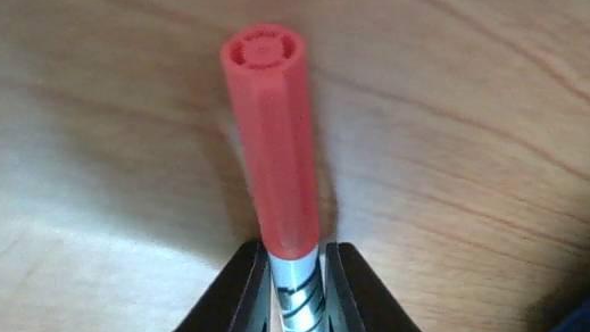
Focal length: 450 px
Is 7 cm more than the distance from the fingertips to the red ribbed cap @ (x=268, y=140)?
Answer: yes
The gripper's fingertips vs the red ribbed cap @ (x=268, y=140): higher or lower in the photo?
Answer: lower
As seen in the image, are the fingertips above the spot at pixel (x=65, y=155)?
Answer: no
